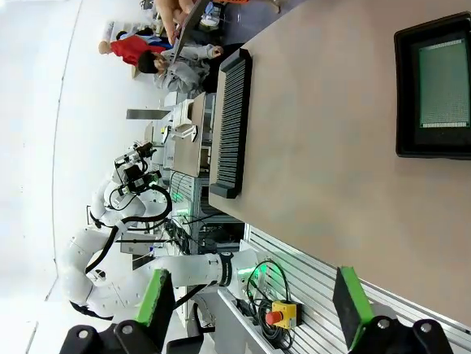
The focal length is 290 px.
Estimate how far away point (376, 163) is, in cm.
43.5
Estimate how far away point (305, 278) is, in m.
0.832
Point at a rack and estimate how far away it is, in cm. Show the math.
Location: (233, 123)
Edge pixels: (225, 197), (237, 50)
Span in pixels = sqrt((237 - 225)**2 + (197 - 50)**2) = 147 px
Real span ~ 47.7 cm
Depth = focal length * real span / span in pixels = 290 * 47.7 / 147 = 94.1 cm
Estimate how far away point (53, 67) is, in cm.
406.6
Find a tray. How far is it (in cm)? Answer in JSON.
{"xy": [405, 95], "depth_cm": 35.3}
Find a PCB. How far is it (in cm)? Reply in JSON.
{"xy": [446, 85], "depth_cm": 30.2}
